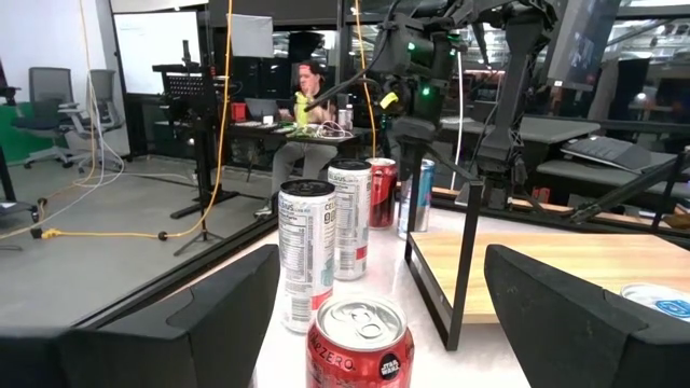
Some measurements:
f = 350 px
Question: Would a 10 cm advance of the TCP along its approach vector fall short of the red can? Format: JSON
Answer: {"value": false}

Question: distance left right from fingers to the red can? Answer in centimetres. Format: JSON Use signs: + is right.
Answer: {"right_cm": -0.2}

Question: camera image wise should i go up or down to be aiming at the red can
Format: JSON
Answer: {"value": "down"}

